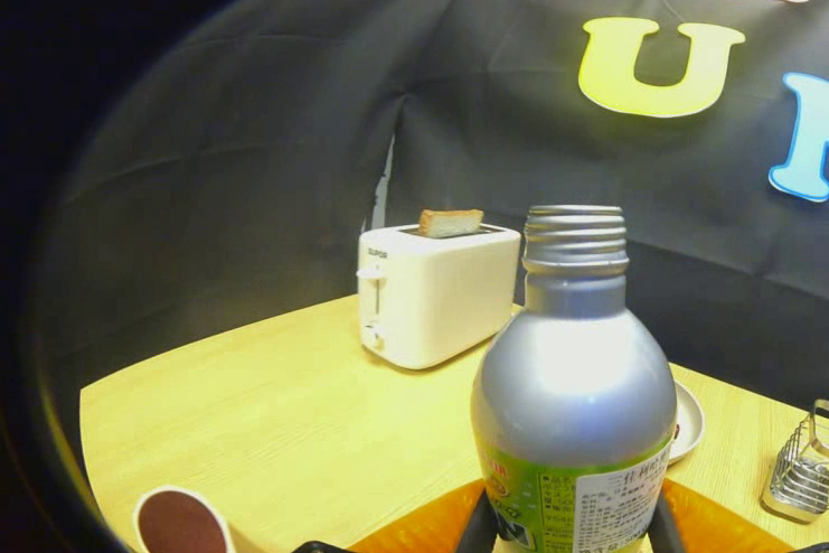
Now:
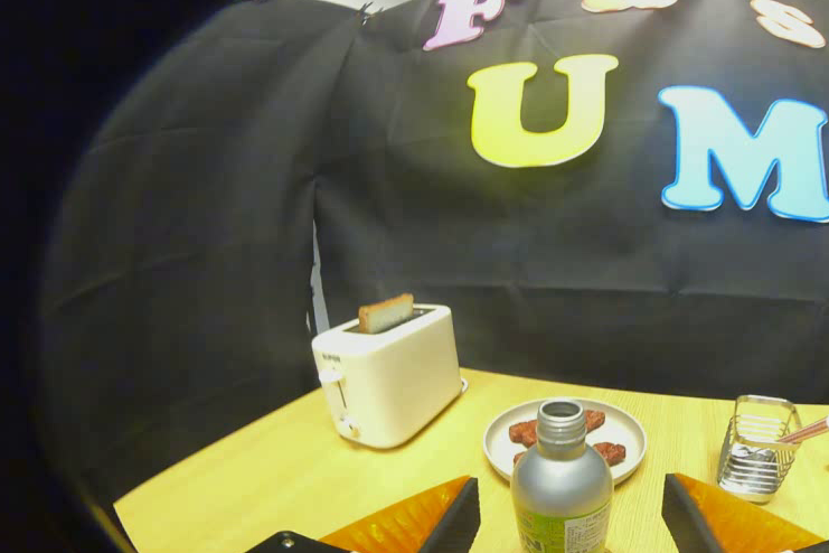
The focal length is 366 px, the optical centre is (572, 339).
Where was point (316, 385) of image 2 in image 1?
[352, 289]
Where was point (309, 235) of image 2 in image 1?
[385, 147]
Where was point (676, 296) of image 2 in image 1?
[760, 280]
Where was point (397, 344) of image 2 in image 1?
[455, 253]
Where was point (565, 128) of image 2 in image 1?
[680, 85]
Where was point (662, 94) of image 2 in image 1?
[787, 77]
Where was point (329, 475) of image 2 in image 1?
[332, 388]
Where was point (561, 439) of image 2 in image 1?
moved
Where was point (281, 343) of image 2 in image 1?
[328, 244]
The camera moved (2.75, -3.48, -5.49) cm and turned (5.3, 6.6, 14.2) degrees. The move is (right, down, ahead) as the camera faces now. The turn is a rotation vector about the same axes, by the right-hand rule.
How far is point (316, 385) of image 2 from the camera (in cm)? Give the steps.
In image 1: (352, 289)
Lens distortion: too large to triangulate
Estimated depth: about 88.6 cm
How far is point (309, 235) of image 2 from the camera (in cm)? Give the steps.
In image 1: (385, 147)
Lens distortion: too large to triangulate
Estimated depth: about 81.1 cm
